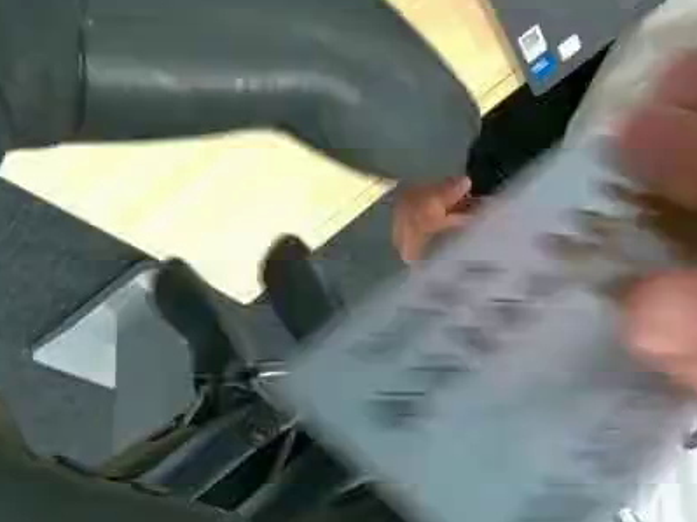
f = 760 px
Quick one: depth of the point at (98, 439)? roughly 70.9 in
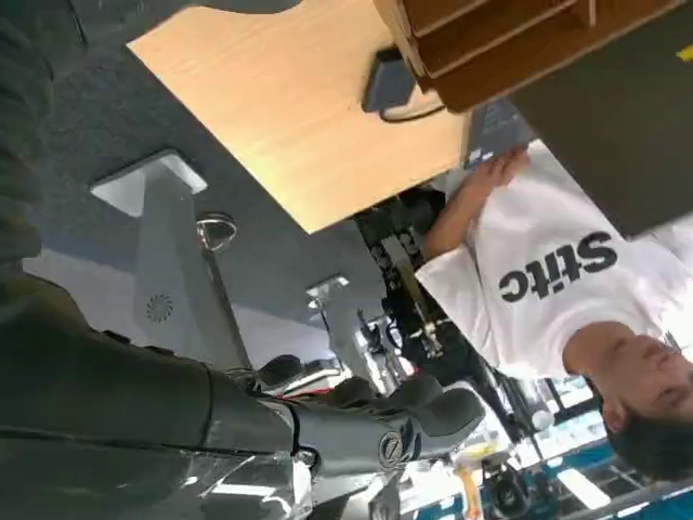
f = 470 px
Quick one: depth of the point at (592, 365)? roughly 31.3 in
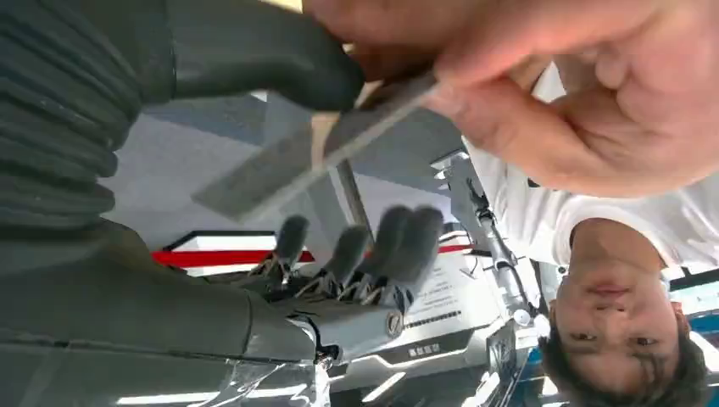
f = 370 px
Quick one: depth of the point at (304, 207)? roughly 51.0 in
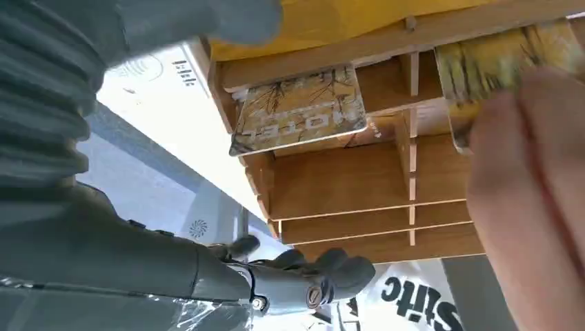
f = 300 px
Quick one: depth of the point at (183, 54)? roughly 5.7 in
